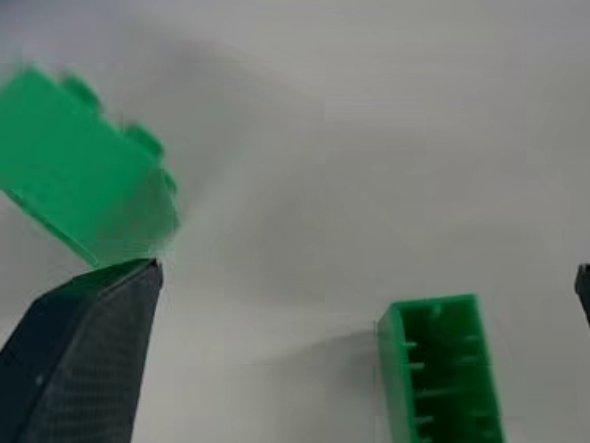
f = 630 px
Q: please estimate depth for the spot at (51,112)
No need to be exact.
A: 0.13m.
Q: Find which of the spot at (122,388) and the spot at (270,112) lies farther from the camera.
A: The spot at (270,112).
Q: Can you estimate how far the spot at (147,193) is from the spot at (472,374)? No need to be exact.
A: 0.07m.
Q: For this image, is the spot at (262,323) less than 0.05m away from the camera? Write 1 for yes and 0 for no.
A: 0
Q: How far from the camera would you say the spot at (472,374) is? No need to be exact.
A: 0.11m.
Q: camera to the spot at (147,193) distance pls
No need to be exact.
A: 0.13m.
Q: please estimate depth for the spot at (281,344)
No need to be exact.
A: 0.13m.
